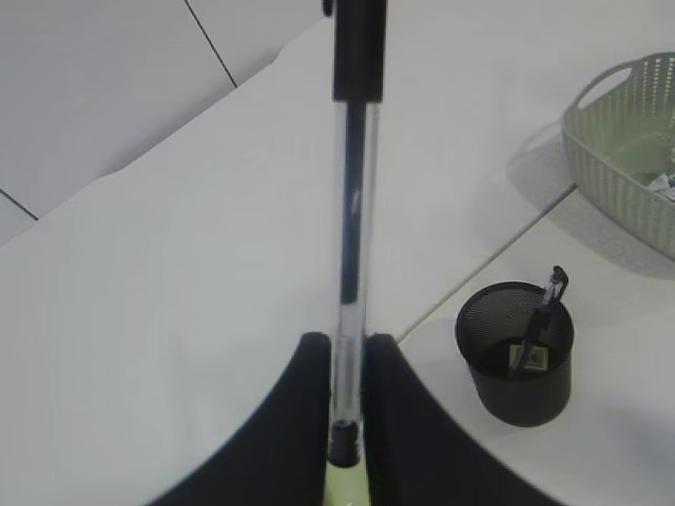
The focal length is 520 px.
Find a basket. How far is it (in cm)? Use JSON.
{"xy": [619, 137], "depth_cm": 56.8}
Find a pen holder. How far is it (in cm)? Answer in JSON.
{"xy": [493, 318], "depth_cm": 44.5}
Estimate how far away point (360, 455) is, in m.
0.125
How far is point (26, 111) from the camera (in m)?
0.763
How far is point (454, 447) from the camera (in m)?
0.074
